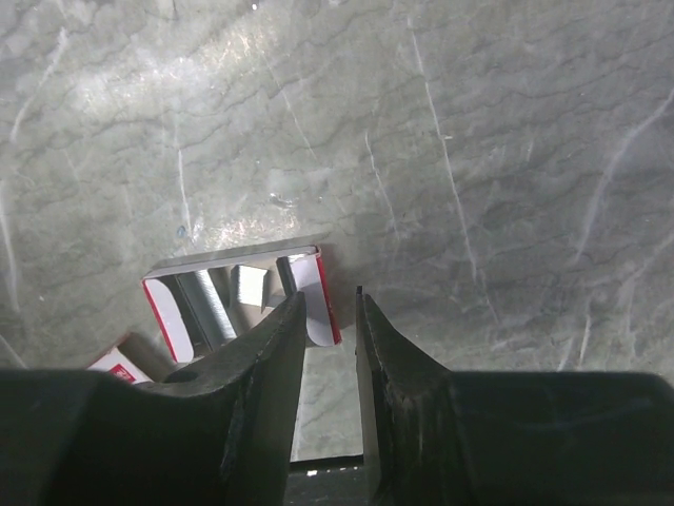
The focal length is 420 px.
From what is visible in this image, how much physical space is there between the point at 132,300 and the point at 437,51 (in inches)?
5.82

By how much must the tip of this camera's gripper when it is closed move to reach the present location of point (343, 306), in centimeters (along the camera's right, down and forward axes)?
(0.5, 0.3, 1.0)

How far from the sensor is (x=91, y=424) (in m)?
0.033

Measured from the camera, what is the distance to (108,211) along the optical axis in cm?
15.4

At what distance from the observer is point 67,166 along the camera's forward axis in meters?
0.149

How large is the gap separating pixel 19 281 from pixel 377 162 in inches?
6.19

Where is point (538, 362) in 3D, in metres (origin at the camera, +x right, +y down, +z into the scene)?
(0.075, 0.043, 0.160)

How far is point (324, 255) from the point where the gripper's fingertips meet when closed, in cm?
1.7

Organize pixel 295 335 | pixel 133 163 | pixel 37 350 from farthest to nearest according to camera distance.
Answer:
pixel 37 350
pixel 133 163
pixel 295 335

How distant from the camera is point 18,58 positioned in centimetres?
13.6

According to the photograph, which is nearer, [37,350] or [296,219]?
[296,219]

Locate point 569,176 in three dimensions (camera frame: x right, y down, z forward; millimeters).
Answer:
(72, -24, 132)

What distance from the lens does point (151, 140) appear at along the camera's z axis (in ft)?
0.466

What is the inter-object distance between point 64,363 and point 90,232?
2.79 inches

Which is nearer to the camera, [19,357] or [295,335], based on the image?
[295,335]

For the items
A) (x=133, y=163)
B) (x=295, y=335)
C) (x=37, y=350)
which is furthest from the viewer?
(x=37, y=350)

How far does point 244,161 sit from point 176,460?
0.108 meters

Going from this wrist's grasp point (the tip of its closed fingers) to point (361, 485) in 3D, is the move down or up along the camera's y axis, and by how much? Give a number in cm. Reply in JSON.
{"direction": "down", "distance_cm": 9.3}

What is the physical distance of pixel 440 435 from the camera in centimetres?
3.7

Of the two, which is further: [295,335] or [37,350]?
[37,350]

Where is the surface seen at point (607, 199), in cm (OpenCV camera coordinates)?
(8.6, -1.7, 13.4)

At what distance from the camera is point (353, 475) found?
0.635 ft

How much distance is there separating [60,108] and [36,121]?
0.012 meters

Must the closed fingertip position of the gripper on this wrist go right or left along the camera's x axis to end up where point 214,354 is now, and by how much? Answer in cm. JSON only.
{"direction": "left", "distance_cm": 2.3}

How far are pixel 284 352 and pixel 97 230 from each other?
102mm

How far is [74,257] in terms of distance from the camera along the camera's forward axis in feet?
0.538

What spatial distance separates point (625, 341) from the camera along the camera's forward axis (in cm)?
15.3
